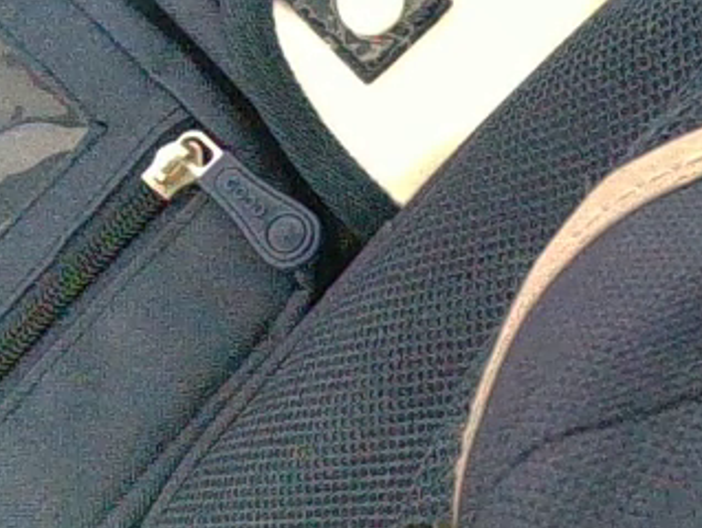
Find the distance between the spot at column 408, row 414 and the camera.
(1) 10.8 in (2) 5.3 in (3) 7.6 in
2
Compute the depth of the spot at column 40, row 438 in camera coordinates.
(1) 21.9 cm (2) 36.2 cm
1
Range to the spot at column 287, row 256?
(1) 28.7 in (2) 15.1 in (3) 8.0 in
3
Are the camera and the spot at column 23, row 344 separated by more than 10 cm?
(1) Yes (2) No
1
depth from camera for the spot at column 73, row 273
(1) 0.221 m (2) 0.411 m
1
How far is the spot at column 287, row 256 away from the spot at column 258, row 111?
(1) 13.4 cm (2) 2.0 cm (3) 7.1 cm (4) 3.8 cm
4
